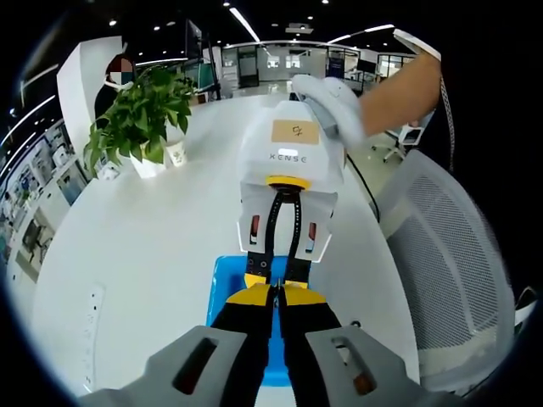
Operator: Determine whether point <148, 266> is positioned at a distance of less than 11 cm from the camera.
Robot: No
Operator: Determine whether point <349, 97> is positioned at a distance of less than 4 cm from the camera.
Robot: No
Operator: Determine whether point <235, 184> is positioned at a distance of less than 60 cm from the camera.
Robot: Yes
